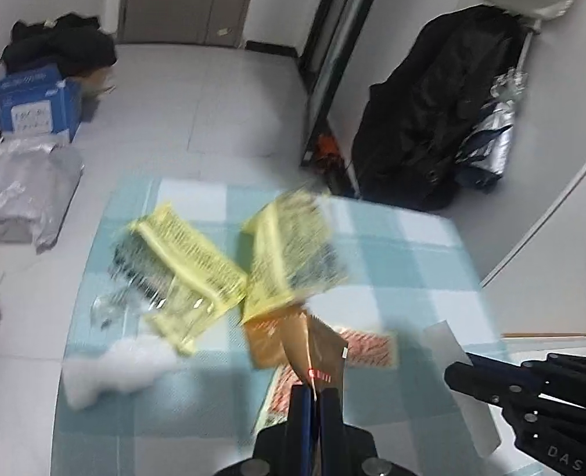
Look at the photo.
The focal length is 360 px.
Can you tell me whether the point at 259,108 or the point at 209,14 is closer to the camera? The point at 259,108
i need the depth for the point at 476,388 0.163 m
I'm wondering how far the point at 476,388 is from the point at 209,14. 2.338 m
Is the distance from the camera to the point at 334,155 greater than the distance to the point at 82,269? Yes
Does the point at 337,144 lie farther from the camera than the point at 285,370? Yes
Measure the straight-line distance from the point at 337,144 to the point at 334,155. 0.089 m
